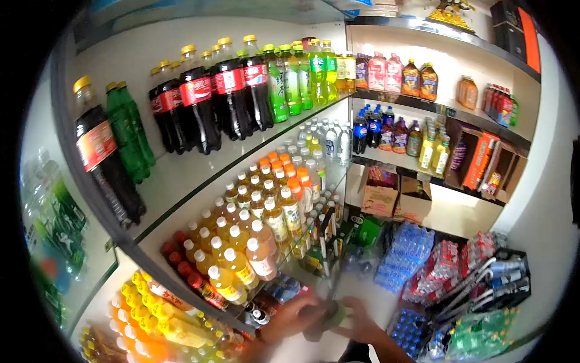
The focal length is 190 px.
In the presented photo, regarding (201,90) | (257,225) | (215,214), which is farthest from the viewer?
(215,214)

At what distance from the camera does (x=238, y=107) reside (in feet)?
1.201

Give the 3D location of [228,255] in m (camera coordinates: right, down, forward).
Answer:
(-0.201, 0.195, 0.435)

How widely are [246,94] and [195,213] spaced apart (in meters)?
0.444

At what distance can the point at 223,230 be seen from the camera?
0.546m

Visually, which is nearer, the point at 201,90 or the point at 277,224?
the point at 201,90

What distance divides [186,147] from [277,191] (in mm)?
356

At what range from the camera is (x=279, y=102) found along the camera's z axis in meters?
0.449

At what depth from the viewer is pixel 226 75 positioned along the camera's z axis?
1.015 feet

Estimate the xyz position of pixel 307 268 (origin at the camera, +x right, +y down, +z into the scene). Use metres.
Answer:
(0.032, 0.720, 1.426)

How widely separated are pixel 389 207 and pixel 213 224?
1.146 m

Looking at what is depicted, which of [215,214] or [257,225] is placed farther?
[215,214]

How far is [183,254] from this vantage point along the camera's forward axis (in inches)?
18.08

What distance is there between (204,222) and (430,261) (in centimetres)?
155.2

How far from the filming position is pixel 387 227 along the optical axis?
69.89 inches

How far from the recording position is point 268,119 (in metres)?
0.430

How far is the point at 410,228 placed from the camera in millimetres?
1104

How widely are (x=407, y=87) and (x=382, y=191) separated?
2.349 ft

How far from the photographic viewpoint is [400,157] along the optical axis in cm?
111.4

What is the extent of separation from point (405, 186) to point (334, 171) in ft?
1.791

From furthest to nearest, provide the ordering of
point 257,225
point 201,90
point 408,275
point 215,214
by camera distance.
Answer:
point 408,275, point 215,214, point 257,225, point 201,90

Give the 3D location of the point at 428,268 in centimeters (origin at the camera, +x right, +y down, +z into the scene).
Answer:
(100.4, 69.1, 111.7)

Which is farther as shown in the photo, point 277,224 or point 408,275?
point 408,275
